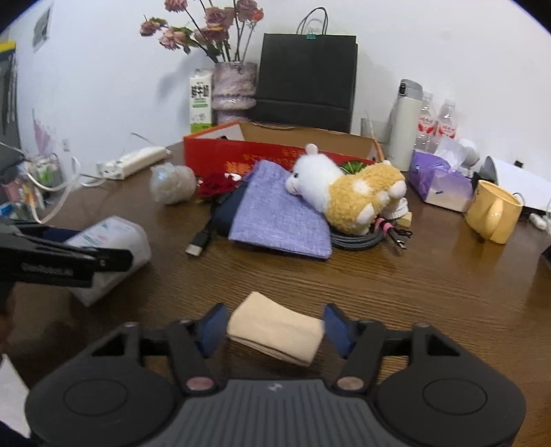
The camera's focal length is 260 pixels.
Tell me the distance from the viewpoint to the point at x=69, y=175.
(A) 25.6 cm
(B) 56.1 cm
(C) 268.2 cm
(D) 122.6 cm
D
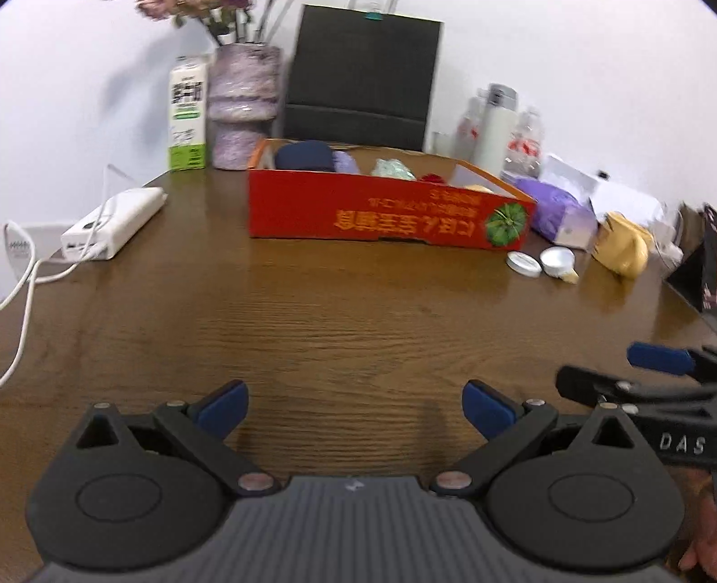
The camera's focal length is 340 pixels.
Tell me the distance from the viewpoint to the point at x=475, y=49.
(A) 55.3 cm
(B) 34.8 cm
A
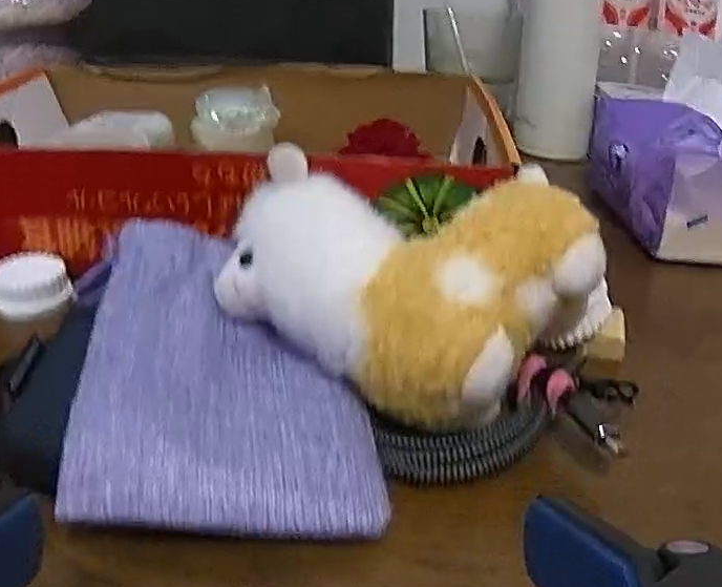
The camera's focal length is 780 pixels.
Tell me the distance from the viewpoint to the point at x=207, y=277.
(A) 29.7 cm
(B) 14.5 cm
A
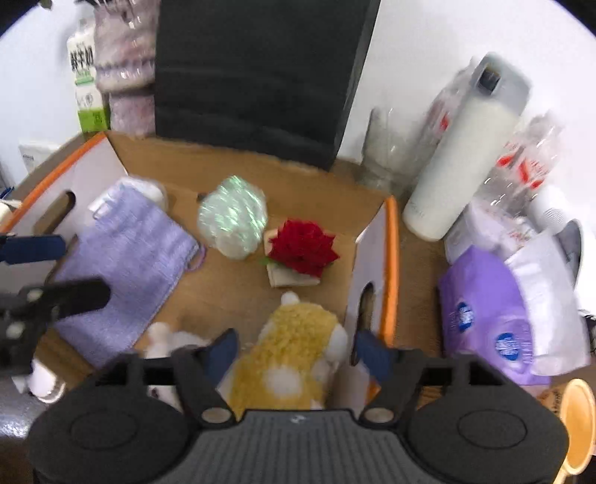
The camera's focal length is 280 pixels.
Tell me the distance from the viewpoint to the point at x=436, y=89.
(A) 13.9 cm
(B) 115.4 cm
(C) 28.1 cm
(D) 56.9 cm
C
